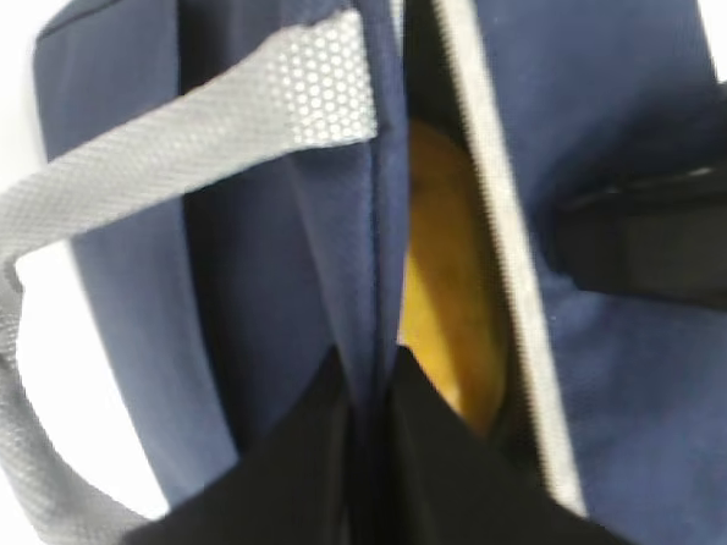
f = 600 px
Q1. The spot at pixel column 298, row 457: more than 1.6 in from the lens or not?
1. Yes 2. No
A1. 1

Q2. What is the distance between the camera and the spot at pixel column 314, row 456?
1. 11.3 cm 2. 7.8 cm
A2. 2

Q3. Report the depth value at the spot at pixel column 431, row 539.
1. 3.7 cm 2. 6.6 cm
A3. 2

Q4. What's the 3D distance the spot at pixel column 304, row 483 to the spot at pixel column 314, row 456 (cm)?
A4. 0.7 cm.

